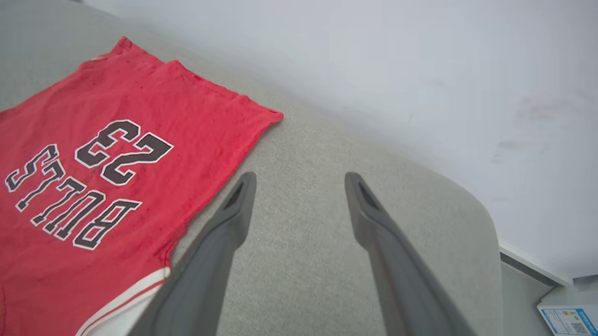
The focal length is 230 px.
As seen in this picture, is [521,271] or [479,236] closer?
[479,236]

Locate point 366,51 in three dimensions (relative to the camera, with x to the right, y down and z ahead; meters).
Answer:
(0.144, -0.239, 0.473)

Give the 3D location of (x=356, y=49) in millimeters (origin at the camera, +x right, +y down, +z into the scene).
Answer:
(123, -247, 479)

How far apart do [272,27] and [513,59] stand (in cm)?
47.6

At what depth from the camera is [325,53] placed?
0.514 meters

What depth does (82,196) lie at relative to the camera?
0.259 meters

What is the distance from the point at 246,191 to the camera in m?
0.095

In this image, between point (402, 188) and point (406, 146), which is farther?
point (406, 146)

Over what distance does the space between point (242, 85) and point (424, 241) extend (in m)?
0.402

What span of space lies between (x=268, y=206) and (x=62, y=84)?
0.377m

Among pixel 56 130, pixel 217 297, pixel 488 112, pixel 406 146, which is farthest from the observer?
pixel 406 146

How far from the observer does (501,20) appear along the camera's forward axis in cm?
34.6

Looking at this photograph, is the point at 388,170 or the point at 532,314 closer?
the point at 388,170

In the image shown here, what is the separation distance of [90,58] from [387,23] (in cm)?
53.9

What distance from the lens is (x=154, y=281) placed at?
0.226 meters

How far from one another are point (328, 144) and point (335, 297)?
22.6 cm

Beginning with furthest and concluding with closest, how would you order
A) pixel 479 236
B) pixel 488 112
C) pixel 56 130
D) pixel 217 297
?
1. pixel 488 112
2. pixel 479 236
3. pixel 56 130
4. pixel 217 297

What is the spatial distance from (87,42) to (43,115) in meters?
0.196

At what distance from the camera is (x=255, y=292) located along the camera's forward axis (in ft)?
0.803

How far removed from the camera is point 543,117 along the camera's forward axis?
1.337 feet

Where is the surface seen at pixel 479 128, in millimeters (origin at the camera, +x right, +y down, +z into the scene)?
(386, -80, 476)

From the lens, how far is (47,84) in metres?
0.334

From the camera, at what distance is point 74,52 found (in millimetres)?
385
